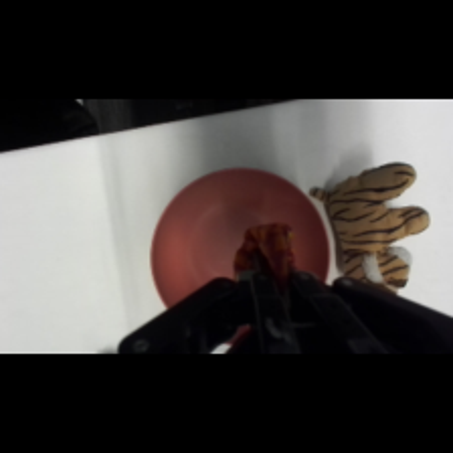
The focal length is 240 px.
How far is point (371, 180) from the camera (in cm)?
23.6
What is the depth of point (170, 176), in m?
0.293
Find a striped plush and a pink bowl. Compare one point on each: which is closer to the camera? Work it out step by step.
Striped plush: at (373, 221), depth ≈ 23.9 cm
Pink bowl: at (203, 253), depth ≈ 29.3 cm
Compare the depths: 23.9 < 29.3
Closer: striped plush
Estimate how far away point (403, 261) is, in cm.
24.5
